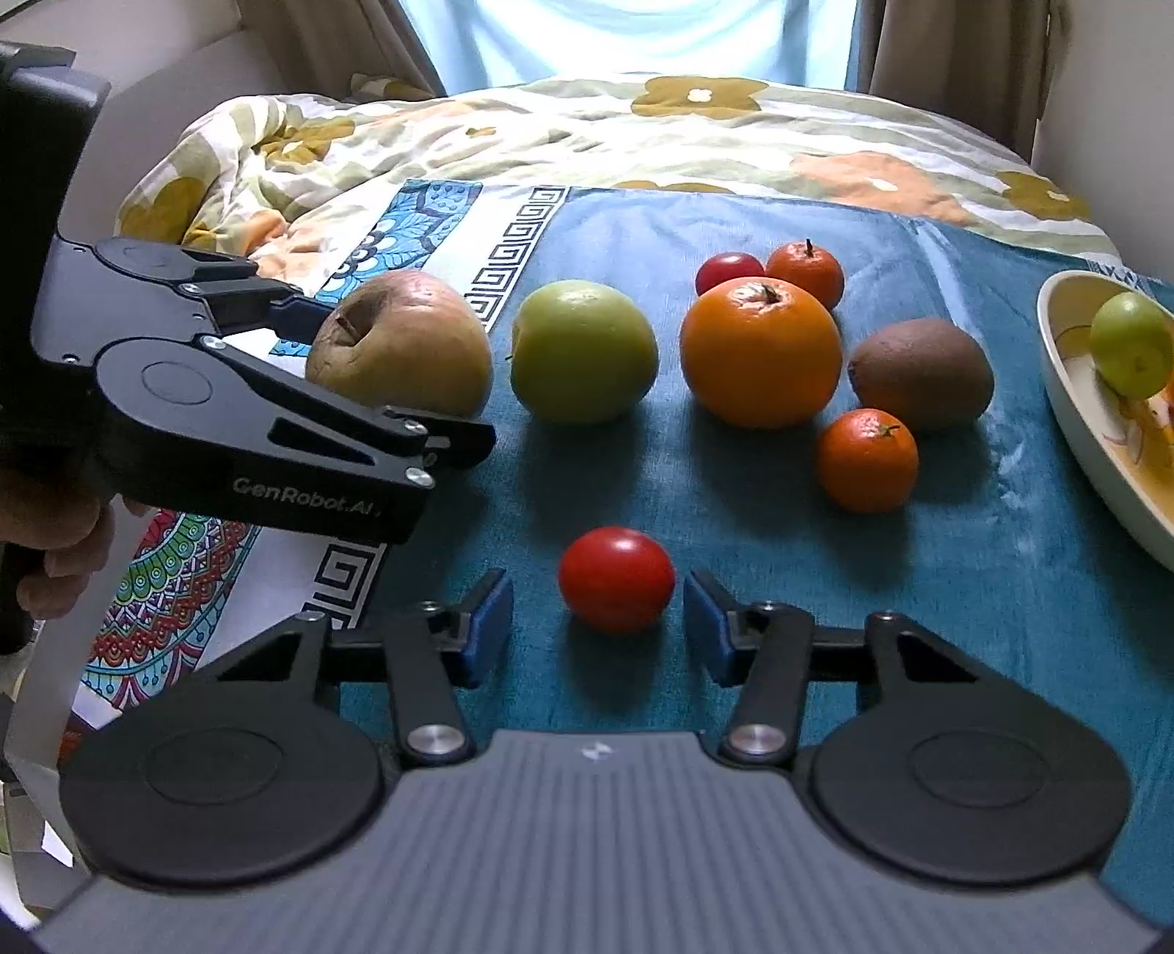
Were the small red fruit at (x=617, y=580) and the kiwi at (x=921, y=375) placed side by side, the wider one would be the kiwi.
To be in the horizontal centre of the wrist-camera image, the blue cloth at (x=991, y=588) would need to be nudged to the left.
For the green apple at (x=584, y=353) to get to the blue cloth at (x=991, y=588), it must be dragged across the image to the right.
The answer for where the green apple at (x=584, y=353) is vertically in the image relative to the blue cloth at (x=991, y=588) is up.
